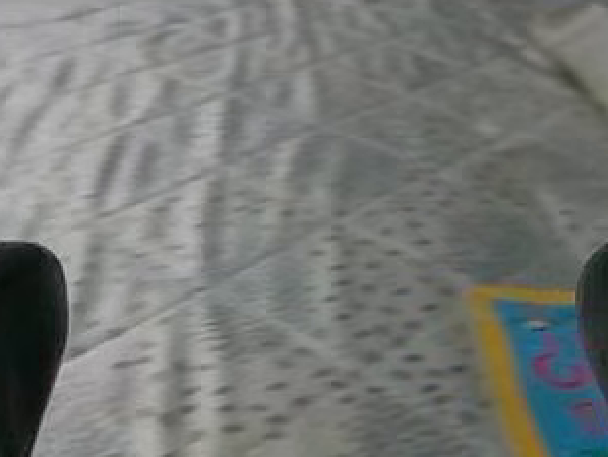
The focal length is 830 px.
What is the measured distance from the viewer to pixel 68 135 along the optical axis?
1.995ft

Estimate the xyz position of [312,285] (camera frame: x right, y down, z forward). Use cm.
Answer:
(0.4, 3.1, 44.3)

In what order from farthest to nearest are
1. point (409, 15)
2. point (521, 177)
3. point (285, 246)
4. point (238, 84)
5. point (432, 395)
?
1. point (409, 15)
2. point (238, 84)
3. point (521, 177)
4. point (285, 246)
5. point (432, 395)

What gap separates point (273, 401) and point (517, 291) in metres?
0.152

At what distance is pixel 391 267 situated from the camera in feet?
1.510

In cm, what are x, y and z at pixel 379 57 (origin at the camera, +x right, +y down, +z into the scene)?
(6.7, -15.3, 75.0)

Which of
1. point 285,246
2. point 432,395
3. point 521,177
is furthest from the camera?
point 521,177

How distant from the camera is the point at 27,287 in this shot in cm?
9.1

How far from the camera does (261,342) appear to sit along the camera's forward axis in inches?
15.81

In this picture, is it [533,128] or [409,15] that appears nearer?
[533,128]

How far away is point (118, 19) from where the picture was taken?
2.778 feet

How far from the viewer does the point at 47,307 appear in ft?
0.325

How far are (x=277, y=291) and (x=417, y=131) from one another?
22.8 centimetres

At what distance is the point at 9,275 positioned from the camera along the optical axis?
3.40 inches

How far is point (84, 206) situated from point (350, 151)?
188 millimetres

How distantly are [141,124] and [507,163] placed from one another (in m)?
0.269

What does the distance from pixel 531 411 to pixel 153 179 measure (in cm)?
29.4

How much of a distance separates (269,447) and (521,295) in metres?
0.169

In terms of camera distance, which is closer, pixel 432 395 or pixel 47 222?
pixel 432 395

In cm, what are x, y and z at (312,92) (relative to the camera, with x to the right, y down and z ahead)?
(0.6, -11.1, 67.9)

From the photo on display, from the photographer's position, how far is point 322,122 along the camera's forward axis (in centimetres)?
62.7

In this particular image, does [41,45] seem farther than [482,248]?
Yes

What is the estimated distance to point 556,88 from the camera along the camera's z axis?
0.691 metres
